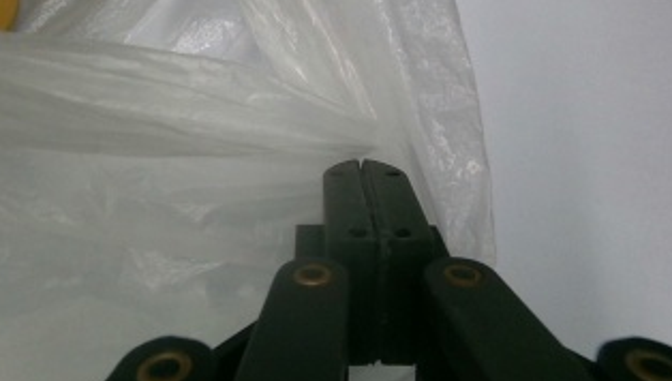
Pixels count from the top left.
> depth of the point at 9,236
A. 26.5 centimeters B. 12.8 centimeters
B
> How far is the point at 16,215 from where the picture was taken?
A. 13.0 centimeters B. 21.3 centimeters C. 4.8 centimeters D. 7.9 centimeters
A
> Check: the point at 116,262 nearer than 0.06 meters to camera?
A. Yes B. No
B
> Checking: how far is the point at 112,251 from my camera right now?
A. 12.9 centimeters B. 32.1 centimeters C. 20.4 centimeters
A
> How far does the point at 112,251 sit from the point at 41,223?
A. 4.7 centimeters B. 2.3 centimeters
B
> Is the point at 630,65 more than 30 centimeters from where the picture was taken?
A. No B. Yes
A
